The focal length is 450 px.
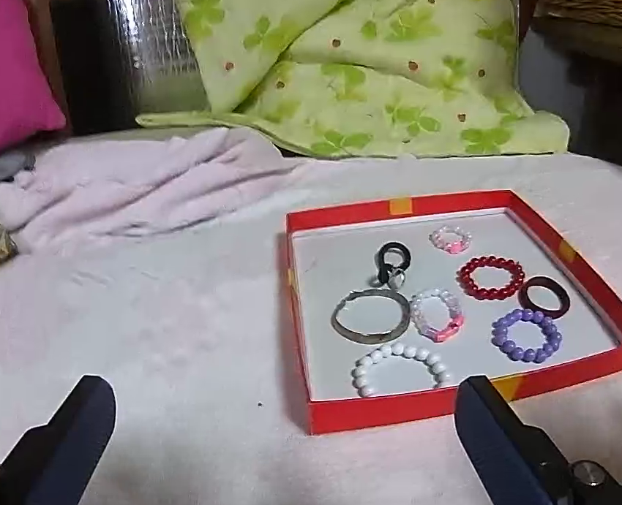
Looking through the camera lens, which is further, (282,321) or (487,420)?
(282,321)

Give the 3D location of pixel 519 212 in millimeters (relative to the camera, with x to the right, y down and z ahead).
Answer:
(239, -46, 473)

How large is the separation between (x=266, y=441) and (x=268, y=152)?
512mm

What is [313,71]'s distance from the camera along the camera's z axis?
879 millimetres

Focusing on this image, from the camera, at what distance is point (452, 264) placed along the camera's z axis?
1.359ft

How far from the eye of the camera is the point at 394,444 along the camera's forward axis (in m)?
0.261

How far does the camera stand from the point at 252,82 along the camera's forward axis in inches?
35.28

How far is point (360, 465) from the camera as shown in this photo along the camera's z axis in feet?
0.821

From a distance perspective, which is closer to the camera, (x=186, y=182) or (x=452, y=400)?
(x=452, y=400)

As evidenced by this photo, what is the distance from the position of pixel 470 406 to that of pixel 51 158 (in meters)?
0.750

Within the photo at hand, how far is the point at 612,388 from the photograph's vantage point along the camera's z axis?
267 mm

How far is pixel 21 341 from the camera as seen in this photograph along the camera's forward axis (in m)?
0.364

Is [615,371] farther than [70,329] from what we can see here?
No

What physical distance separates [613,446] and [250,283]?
0.340m

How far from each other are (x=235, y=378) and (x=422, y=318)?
15.1 centimetres

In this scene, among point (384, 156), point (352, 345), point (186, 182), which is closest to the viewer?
point (352, 345)

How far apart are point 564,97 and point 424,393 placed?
3.660 feet

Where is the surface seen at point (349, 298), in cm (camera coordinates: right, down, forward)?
(3.3, 3.9, 38.3)

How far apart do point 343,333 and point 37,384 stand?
259 millimetres

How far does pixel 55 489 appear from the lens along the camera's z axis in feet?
0.228

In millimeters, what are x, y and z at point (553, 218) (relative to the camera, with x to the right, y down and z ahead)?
(304, -43, 504)

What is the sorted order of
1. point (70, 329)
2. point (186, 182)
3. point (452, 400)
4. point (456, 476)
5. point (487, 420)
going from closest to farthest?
point (487, 420) → point (456, 476) → point (452, 400) → point (70, 329) → point (186, 182)

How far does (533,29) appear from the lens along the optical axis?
95.5 centimetres
